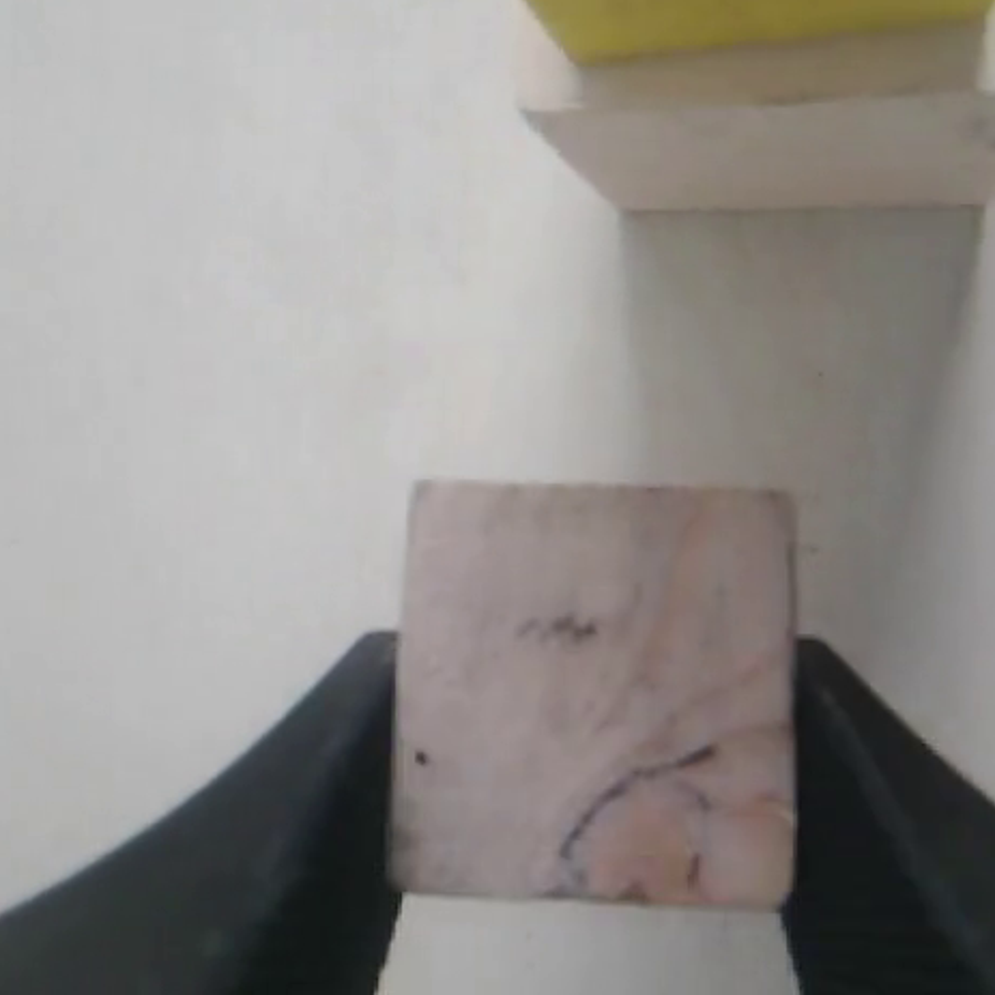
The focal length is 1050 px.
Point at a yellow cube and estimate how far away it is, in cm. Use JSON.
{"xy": [607, 11], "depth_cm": 13.9}
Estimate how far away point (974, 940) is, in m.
0.067
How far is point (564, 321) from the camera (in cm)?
24.4
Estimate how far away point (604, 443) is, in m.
0.243
